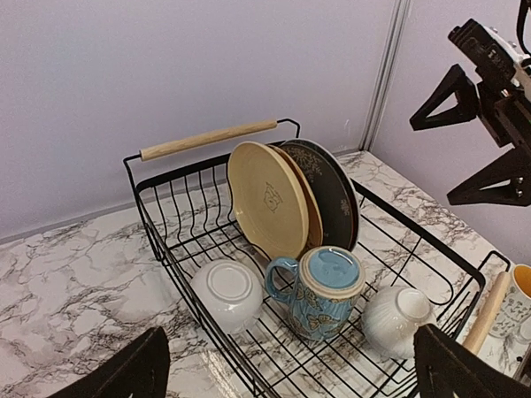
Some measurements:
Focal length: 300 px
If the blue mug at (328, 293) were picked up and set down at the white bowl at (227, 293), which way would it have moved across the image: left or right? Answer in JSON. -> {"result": "left"}
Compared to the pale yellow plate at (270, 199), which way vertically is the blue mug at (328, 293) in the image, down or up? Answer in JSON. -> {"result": "down"}
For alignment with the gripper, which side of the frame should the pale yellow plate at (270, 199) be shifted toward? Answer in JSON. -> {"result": "right"}
